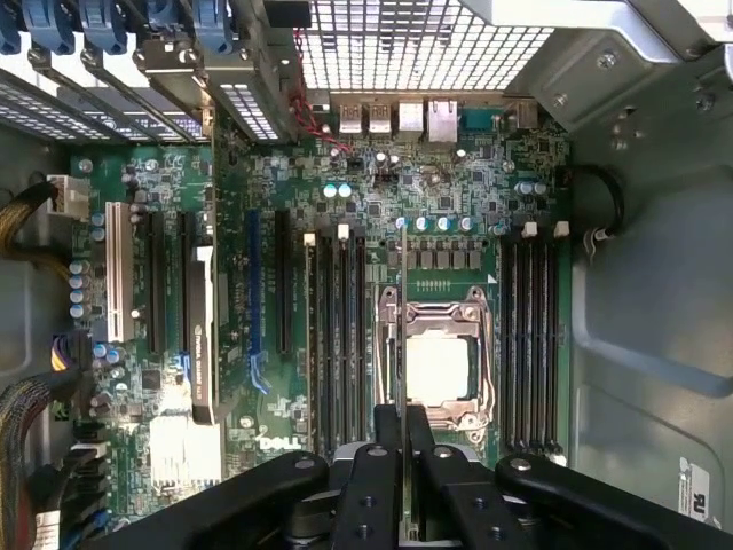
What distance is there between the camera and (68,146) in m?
0.28

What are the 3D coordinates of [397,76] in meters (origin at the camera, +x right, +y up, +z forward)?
(0.017, 0.106, 0.233)

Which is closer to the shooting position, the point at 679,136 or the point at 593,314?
the point at 679,136

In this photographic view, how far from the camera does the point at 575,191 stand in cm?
28.7

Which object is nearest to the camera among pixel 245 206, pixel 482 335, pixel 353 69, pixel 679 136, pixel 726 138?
pixel 726 138

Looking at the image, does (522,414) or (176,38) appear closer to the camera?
(176,38)

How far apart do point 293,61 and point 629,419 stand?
249 millimetres

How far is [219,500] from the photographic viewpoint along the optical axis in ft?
0.28

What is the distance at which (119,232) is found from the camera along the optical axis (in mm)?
272

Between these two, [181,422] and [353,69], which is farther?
[181,422]

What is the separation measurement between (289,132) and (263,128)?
18 millimetres

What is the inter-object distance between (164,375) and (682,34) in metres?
0.31

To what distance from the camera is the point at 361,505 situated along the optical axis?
0.271ft

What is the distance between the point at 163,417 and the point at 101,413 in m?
0.04

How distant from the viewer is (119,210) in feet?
0.89

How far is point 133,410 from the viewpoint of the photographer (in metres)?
0.29

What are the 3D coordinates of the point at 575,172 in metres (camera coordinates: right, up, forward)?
(0.133, 0.068, 0.283)

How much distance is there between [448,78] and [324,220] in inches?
4.34

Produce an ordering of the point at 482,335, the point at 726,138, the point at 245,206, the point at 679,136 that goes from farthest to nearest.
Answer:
the point at 482,335 → the point at 245,206 → the point at 679,136 → the point at 726,138

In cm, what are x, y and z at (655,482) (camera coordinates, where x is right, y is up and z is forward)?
(13.9, -9.7, 21.3)

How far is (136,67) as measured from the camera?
178 millimetres

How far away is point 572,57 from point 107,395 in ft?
1.06

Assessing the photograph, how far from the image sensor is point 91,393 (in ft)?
0.93
